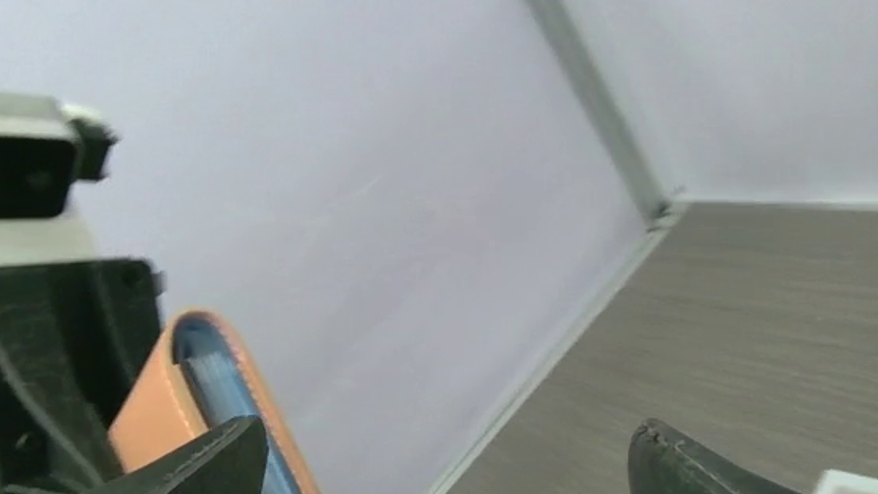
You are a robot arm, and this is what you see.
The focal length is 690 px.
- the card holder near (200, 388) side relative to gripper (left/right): Left.
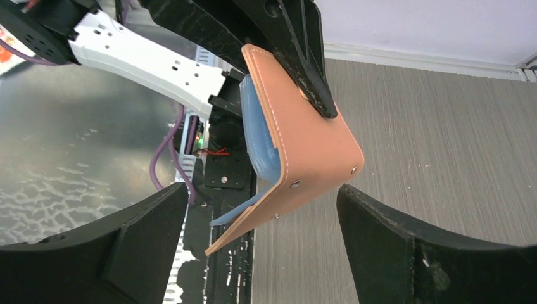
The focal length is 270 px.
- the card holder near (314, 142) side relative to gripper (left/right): Right.
